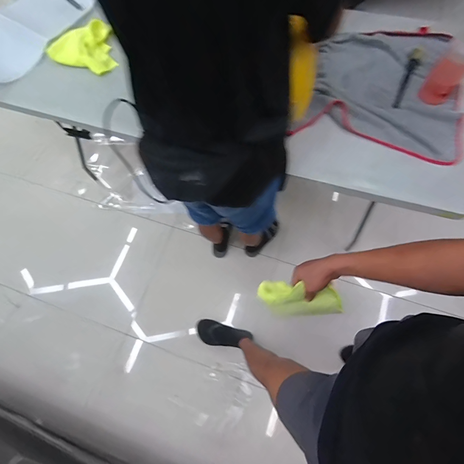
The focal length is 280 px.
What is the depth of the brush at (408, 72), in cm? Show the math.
Edges: (418, 47), (398, 107)
True size across the line of sight ≈ 20.4 cm
Size in pixels = sqrt((418 - 398)^2 + (107 - 47)^2) = 63 px
Distance = focal length * true size / size in pixels = 280 * 20.4 / 63 = 90.7 cm
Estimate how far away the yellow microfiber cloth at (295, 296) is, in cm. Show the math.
Edges: (258, 298), (341, 299)
True size across the line of sight ≈ 19.3 cm
Size in pixels = sqrt((341 - 258)^2 + (299 - 298)^2) = 83 px
Distance = focal length * true size / size in pixels = 280 * 19.3 / 83 = 65.1 cm
